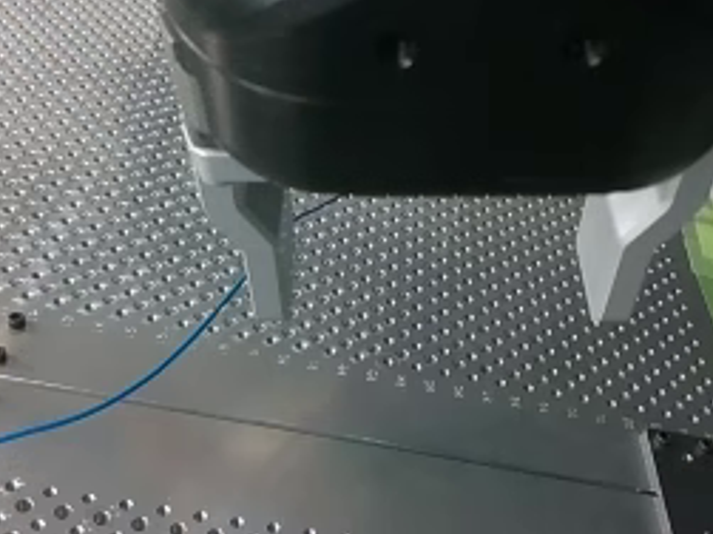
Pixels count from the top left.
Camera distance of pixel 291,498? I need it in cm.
Roughly 48.9 cm.
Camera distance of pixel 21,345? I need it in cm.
Roughly 53.4 cm.
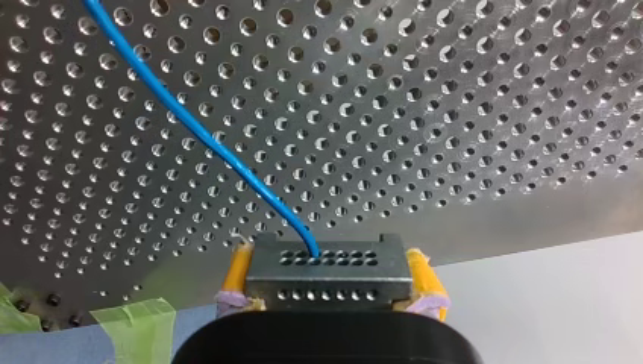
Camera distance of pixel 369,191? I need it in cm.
Roughly 31.4 cm.
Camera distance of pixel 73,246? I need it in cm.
Roughly 34.2 cm.
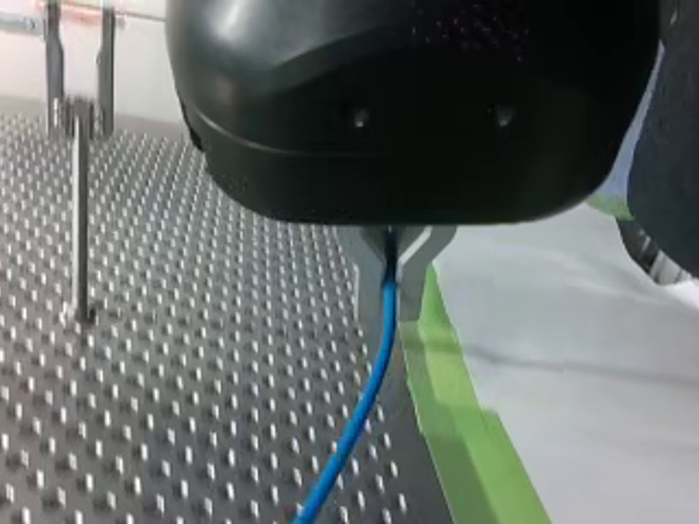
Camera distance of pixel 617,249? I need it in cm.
Roughly 71.0 cm.
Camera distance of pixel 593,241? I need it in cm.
Roughly 71.2 cm.
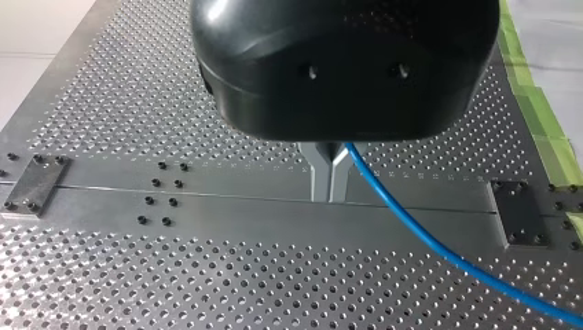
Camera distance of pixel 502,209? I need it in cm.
Roughly 53.5 cm.
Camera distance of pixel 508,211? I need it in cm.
Roughly 53.3 cm.
